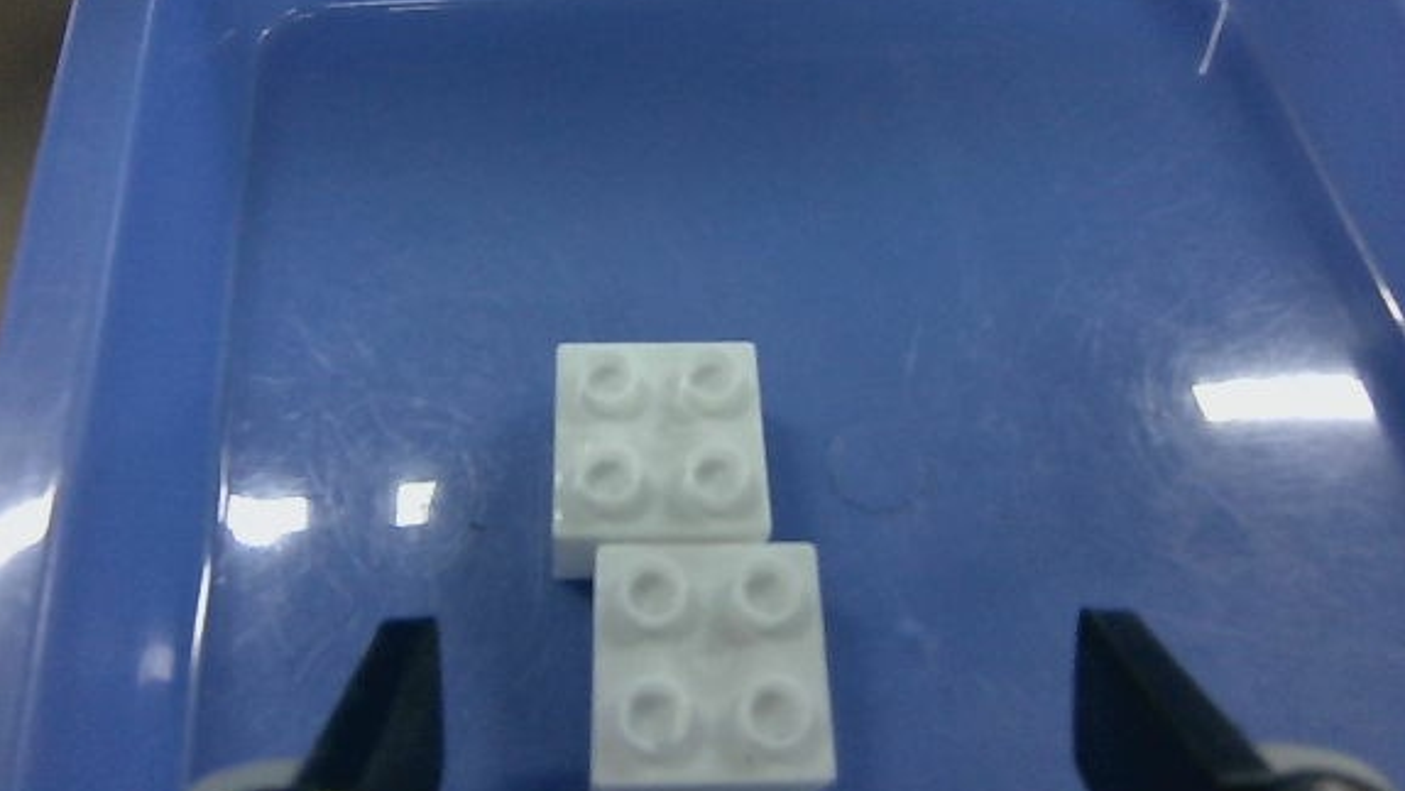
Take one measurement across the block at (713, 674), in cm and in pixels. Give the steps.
Physical size ~ 3.2 cm
Edges: (593, 674), (826, 674)
Size in pixels = 826 - 593 = 233 px
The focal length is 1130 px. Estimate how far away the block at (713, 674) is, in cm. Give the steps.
Distance from the camera = focal length * physical size / size in pixels = 1130 * 3.2 / 233 = 15.5 cm
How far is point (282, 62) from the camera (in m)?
0.24
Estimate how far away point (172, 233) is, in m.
0.20
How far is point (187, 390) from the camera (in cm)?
18.8
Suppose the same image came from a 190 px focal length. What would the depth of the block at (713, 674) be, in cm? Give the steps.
Distance from the camera = focal length * physical size / size in pixels = 190 * 3.2 / 233 = 2.6 cm
